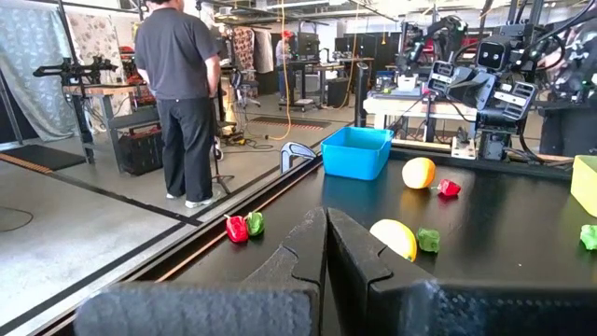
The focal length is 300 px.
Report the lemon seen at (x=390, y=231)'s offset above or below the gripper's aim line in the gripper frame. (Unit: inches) down: 4.9
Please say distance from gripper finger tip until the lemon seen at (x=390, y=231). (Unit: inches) 9.9
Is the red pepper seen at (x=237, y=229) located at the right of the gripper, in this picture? no
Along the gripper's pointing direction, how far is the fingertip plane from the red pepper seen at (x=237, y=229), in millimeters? 253
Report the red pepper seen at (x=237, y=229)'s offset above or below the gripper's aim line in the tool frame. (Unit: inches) down: 6.1
